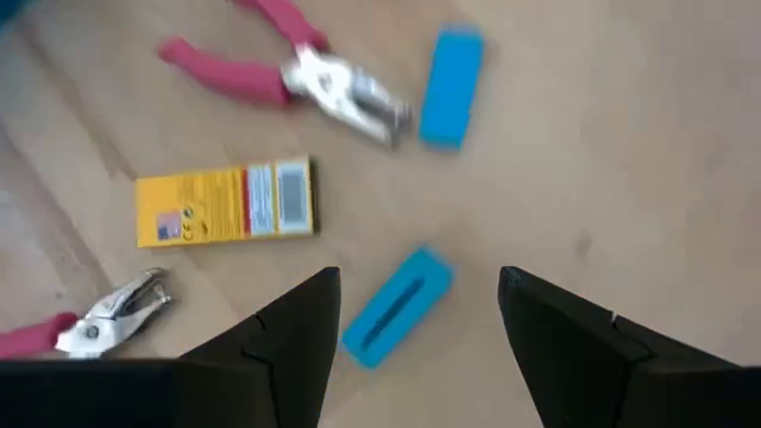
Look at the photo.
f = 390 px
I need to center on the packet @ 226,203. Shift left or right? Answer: Left.
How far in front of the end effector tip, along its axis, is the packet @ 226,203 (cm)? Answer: 8.6 cm.
